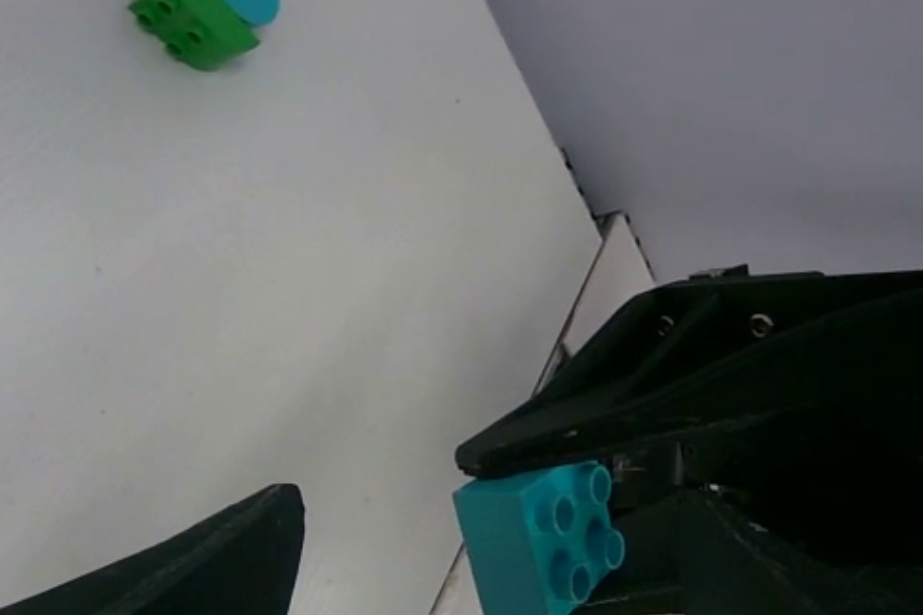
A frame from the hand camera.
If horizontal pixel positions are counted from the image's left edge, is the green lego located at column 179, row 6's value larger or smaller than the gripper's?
smaller
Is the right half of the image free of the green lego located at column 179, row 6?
yes
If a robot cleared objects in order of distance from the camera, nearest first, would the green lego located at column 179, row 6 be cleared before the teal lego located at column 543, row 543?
no
